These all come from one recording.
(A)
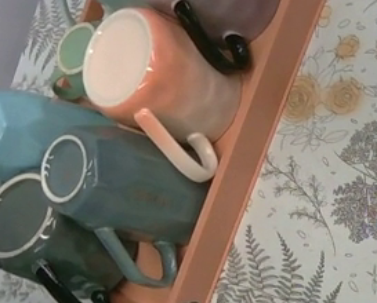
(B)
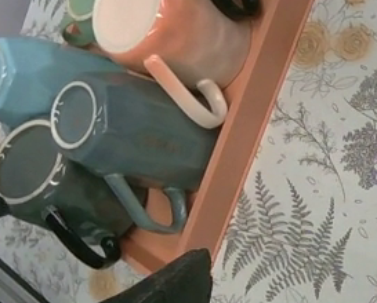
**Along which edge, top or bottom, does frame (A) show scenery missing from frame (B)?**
top

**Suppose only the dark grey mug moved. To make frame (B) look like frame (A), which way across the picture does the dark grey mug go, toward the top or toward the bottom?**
toward the bottom

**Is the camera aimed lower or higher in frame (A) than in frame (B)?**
higher

